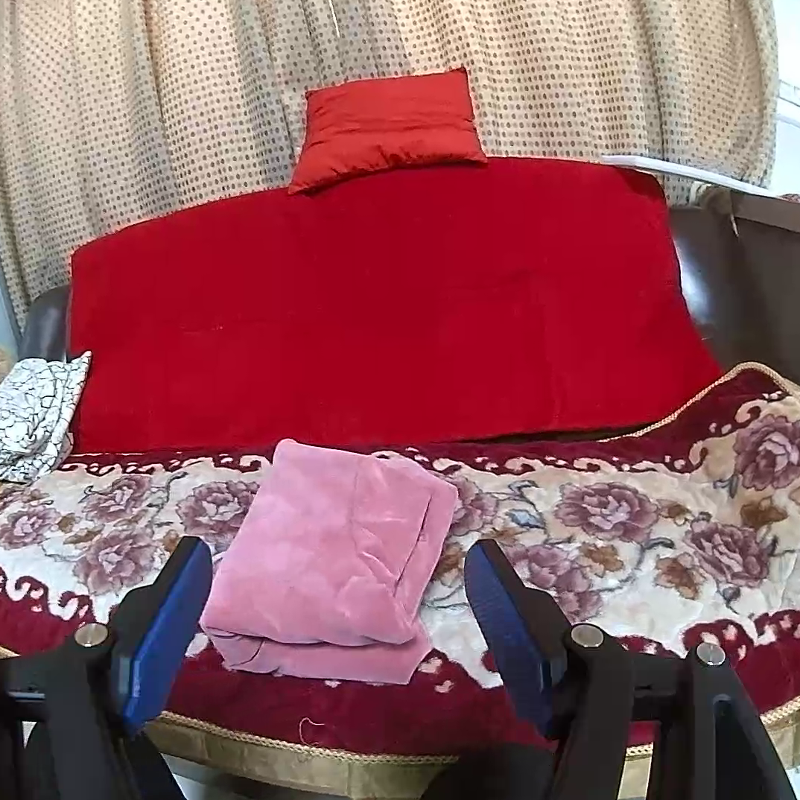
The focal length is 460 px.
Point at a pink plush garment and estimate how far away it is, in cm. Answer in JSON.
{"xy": [337, 551], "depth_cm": 40.2}
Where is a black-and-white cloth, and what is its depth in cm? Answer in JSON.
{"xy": [28, 417], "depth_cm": 84.6}
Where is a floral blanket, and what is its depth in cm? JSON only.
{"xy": [661, 529], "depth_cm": 44.1}
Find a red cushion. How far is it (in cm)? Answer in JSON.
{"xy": [389, 127], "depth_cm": 82.1}
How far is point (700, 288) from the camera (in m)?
0.681
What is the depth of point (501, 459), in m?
0.650
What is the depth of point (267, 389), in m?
0.837
